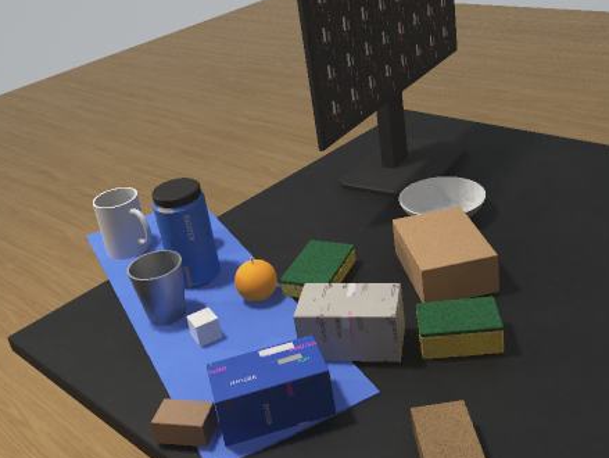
> I'm checking: the spot at pixel (x=414, y=430) further than 0.3 m from the camera?
A. Yes
B. No
A
> Please determine how far apart the monitor at (x=379, y=32) and the jar at (x=186, y=229) are.
A. 0.465 m
B. 2.084 m
C. 1.264 m
D. 0.767 m
A
> The spot at pixel (x=445, y=22) is further than the jar at (x=186, y=229) by how much?
A. 0.353 m
B. 0.166 m
C. 0.242 m
D. 0.515 m
A
